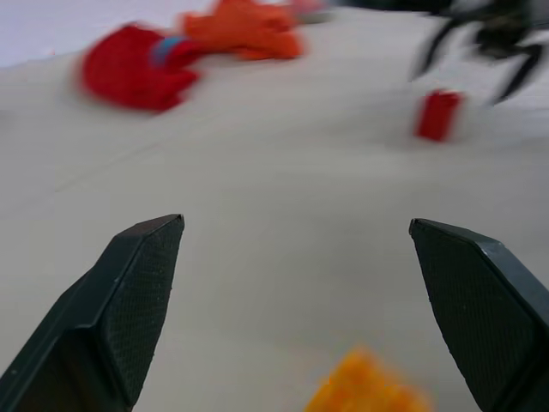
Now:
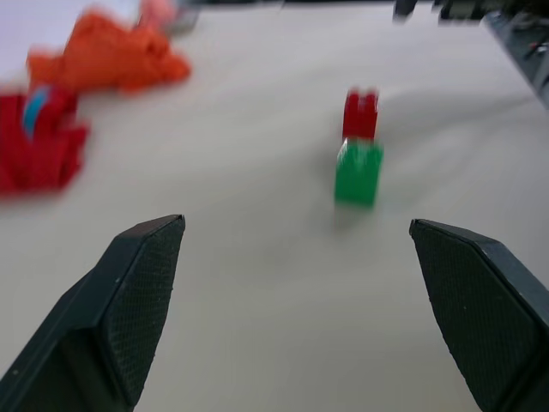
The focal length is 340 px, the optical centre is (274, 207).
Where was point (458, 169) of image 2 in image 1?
[531, 180]
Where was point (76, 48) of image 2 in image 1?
[220, 12]
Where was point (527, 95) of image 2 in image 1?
out of view
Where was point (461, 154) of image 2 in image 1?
[543, 169]
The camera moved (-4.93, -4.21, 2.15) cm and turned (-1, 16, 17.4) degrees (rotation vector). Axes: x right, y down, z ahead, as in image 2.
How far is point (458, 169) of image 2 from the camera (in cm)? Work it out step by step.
In image 1: (531, 180)
Lens distortion: small
With the camera's turn undone = (531, 180) rotated by (1, -16, -17.4) degrees = (390, 126)
Disparity in x = 390 - 458 = -68 px
Pixels from centre = 390 - 274 = 116 px
Depth = (focal length × move right - pixels from centre × move ahead) / disparity = (340 × (-4.93) - 116 × 2.15) / (-68) = (-1676.2 - 249.4) / (-68) = -1925.6 / (-68) = 28.3 cm
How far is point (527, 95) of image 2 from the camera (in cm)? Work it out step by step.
In image 1: out of view, so can't triangulate
Depth ≈ 37.7 cm
